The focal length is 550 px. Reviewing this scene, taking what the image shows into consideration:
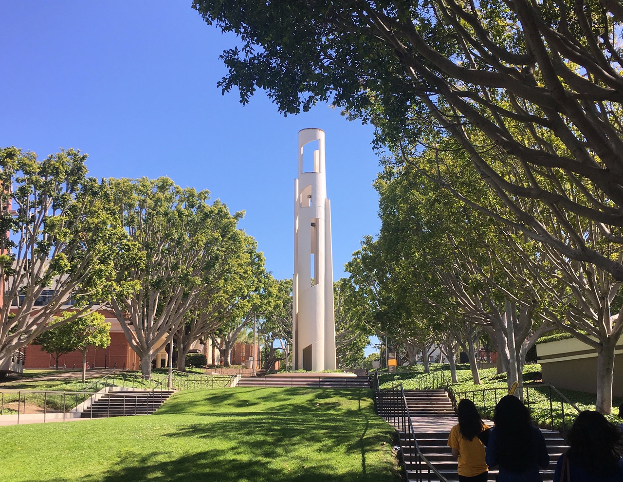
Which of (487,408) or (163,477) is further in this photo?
(487,408)

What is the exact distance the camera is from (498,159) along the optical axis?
42.1 feet

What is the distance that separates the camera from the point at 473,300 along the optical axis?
23.3m

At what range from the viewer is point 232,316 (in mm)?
42656

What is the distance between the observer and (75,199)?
2538 centimetres

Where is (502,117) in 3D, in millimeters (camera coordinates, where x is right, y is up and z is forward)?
(4720, 3049, 13633)

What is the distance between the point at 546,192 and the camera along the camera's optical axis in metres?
7.14

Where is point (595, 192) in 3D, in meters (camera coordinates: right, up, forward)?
(6.33, 1.08, 12.27)

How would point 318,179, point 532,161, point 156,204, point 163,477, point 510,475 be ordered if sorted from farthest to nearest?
point 318,179 → point 156,204 → point 163,477 → point 532,161 → point 510,475

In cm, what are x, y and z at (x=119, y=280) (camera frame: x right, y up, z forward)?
(-1016, -207, 2911)

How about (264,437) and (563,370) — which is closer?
(264,437)

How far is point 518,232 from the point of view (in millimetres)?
15438

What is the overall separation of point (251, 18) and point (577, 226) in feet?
29.3

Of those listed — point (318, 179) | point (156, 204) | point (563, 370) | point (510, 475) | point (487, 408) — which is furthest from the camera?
point (318, 179)

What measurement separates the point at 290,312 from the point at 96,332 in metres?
32.3

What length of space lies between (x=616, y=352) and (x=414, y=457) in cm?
1264

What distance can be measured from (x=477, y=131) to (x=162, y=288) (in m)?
23.9

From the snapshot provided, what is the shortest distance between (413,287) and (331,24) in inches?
641

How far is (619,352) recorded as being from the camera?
20.0 metres

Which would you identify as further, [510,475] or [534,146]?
[534,146]

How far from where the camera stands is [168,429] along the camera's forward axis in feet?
45.7

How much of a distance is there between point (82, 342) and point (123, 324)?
148 inches

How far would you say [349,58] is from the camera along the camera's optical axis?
9789mm
